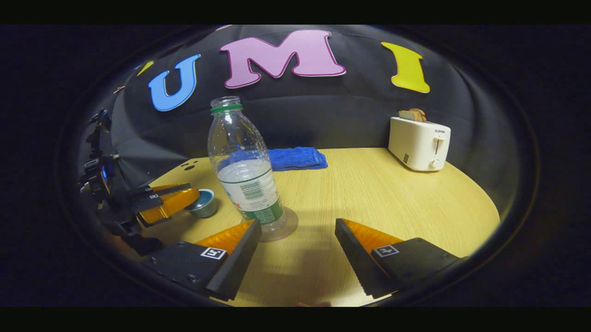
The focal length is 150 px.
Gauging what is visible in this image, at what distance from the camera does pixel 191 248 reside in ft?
0.215

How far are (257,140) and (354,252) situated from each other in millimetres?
147

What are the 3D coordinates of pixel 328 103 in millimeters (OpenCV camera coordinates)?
(109, -259, 444)

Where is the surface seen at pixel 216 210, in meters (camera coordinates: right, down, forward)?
(-0.177, 0.102, 0.277)

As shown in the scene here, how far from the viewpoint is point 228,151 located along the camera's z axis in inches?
5.16

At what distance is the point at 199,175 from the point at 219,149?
42.5cm

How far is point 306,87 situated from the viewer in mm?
410

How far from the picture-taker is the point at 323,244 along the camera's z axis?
0.191 m

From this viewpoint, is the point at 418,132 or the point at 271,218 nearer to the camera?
the point at 271,218

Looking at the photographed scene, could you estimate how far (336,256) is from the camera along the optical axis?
0.547ft

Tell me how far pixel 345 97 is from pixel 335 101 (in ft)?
0.124

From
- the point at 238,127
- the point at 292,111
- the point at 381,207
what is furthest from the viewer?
the point at 292,111

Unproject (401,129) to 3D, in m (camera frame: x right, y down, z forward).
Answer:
(0.329, -0.143, 0.351)

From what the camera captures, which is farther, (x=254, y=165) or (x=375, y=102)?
(x=375, y=102)

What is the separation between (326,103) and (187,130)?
0.561 metres

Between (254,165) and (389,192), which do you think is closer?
(254,165)

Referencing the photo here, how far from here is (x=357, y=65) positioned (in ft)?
1.088

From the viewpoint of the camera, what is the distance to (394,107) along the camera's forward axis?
0.414m

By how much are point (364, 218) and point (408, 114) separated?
402 millimetres

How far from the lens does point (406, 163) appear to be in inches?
13.87

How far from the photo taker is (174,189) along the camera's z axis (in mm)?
210

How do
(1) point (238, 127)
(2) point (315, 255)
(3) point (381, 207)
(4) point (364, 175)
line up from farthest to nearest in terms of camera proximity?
1. (4) point (364, 175)
2. (3) point (381, 207)
3. (2) point (315, 255)
4. (1) point (238, 127)

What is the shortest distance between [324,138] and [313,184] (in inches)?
10.56
